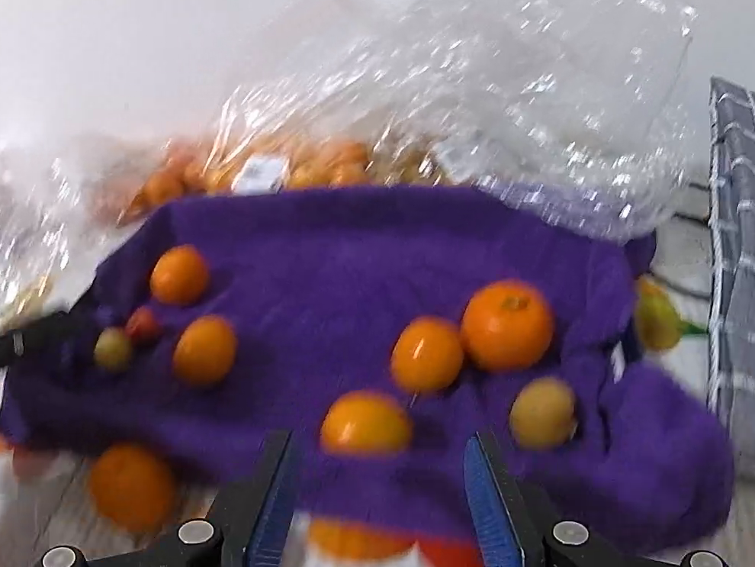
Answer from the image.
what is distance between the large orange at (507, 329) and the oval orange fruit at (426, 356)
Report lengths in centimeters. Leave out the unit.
3.7
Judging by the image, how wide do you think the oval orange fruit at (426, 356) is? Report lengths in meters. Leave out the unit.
0.032
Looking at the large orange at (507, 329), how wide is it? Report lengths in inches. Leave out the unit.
1.7
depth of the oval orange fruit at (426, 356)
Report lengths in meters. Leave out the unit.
0.203
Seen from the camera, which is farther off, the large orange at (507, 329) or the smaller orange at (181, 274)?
smaller orange
